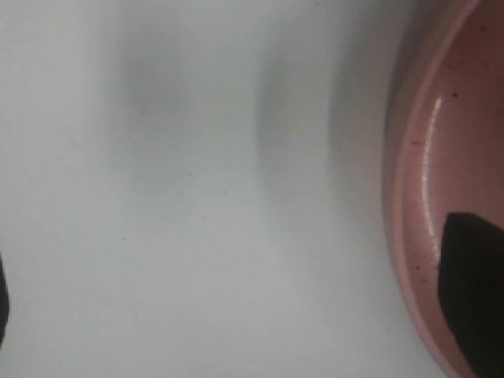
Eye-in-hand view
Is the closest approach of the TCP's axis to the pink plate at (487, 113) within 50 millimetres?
no
